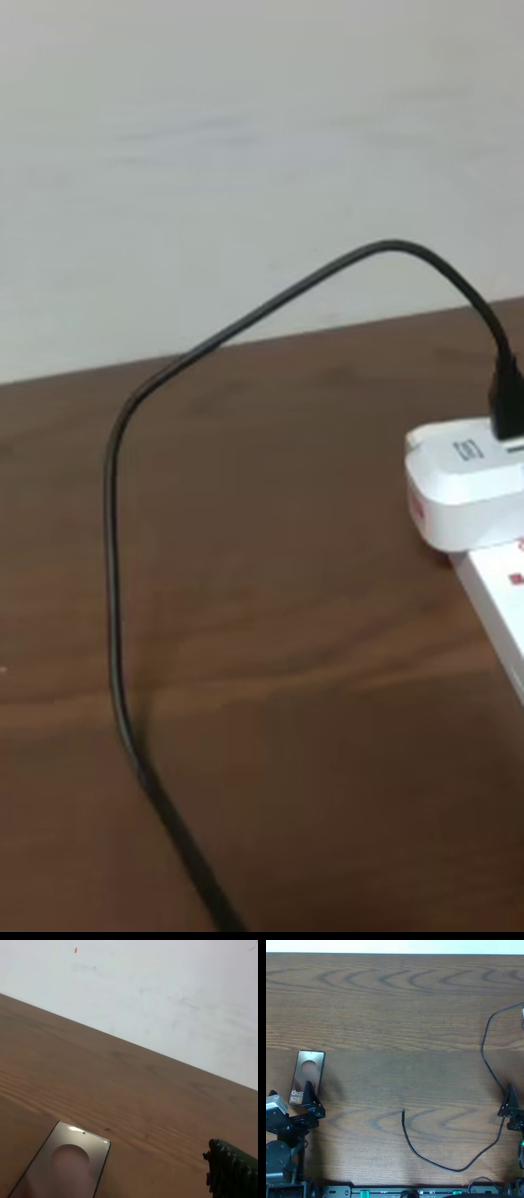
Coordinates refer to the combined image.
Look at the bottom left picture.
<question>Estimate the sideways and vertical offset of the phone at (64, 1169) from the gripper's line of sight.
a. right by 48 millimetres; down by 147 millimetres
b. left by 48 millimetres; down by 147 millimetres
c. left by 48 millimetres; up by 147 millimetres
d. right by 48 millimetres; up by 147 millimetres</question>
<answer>b.</answer>
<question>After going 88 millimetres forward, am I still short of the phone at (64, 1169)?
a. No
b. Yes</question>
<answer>b.</answer>
